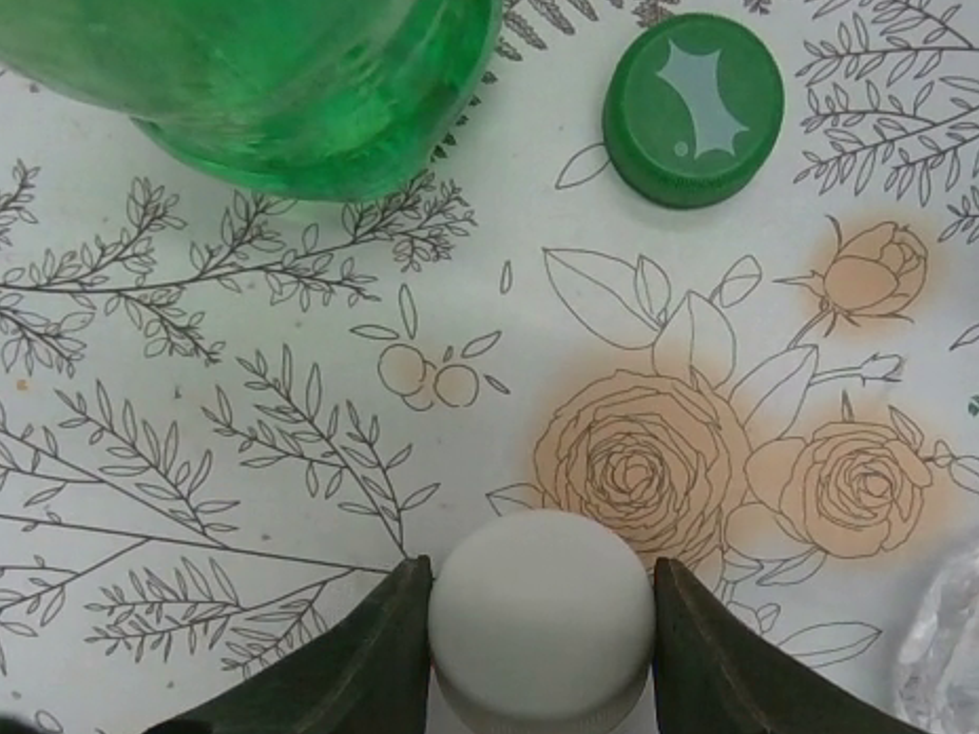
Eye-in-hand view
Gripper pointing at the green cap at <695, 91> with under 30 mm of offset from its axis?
No
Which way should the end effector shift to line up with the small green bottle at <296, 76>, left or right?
Left, no doubt.
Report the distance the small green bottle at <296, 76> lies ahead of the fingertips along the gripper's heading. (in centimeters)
Estimated 0.7 cm.
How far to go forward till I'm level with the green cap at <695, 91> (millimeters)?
About 54 mm, forward only.
